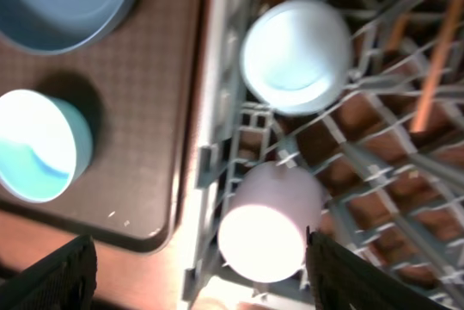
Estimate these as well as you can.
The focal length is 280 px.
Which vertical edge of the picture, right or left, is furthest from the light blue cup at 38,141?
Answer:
right
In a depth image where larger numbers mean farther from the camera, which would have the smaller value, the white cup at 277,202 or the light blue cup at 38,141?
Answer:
the white cup
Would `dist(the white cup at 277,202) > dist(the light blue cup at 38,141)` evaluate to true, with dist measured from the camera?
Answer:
no
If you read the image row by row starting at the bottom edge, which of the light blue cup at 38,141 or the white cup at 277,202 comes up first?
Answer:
the white cup
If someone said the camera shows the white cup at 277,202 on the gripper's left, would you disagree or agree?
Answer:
disagree
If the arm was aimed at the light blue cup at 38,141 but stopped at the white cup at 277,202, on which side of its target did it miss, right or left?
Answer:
right
